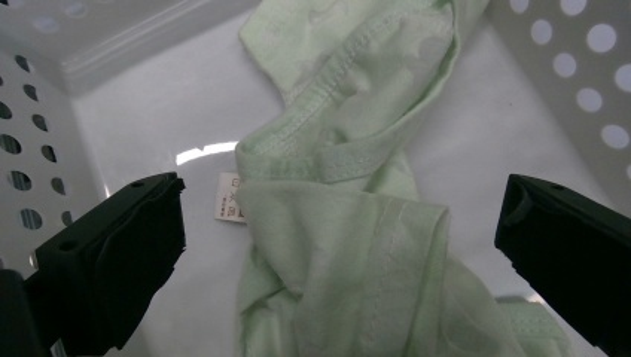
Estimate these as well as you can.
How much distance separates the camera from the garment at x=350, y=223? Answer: 3.9in.
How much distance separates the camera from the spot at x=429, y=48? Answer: 4.4in.
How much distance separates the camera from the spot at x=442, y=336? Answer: 3.4in.
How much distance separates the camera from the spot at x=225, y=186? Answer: 5.6in.
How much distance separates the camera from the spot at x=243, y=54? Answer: 6.0in.
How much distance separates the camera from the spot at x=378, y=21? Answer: 4.8in.
